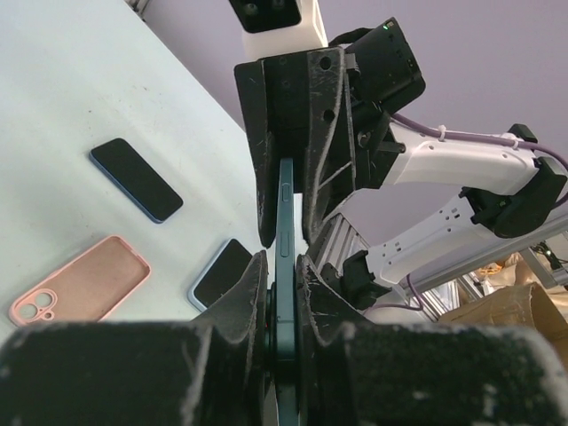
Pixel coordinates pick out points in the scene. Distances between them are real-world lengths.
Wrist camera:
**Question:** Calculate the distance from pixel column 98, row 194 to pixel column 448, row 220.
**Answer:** 0.500 metres

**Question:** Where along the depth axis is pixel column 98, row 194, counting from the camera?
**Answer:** 0.484 metres

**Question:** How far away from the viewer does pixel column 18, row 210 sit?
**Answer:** 0.402 metres

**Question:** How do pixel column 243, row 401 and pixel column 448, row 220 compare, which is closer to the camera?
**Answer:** pixel column 243, row 401

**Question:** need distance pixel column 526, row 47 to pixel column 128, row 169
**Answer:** 0.739 metres

